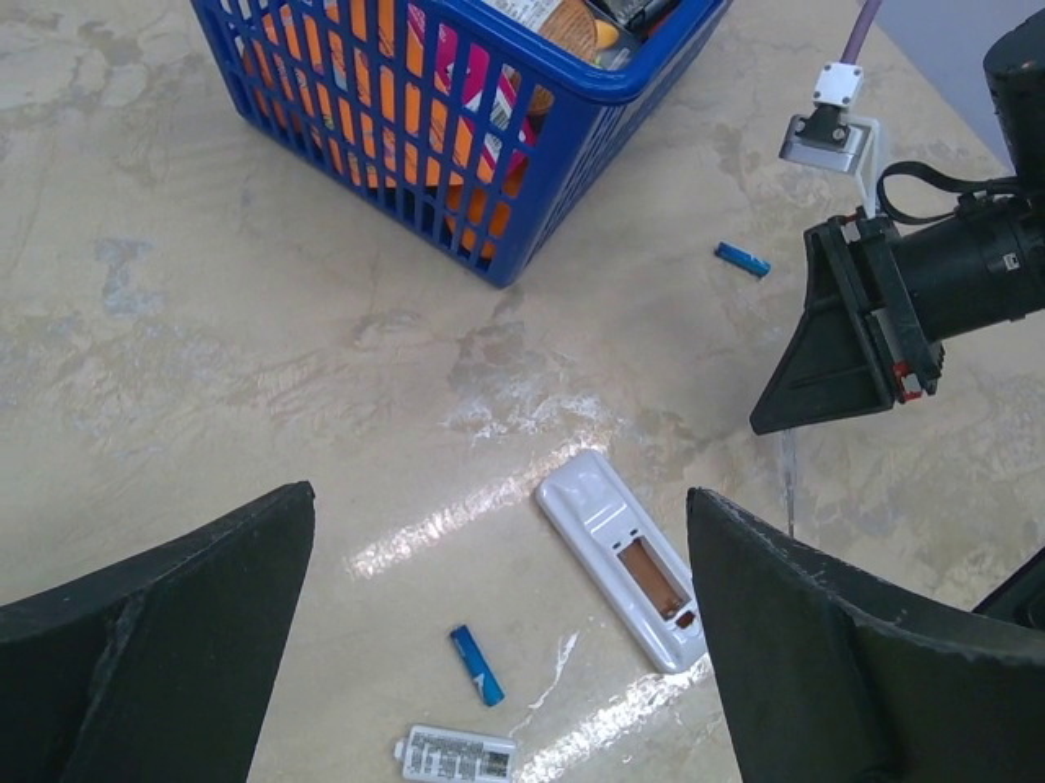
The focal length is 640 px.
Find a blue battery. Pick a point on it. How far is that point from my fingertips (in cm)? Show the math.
Where the fingertips would meet: at (497, 501), depth ≈ 14.8 cm
Blue battery: at (487, 685), depth ≈ 32.7 cm
Ahead = object depth − fingertip depth = 32.7 − 14.8 = 17.9 cm
Right of the fingertips ≈ -1.5 cm
Down from the fingertips ≈ 12.5 cm
Straight-line distance = √(ahead² + right² + down²) = √(17.9² + (-1.5)² + 12.5²) = 21.9 cm
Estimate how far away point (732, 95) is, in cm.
56.9
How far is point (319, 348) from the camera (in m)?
0.388
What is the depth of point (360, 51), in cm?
30.9
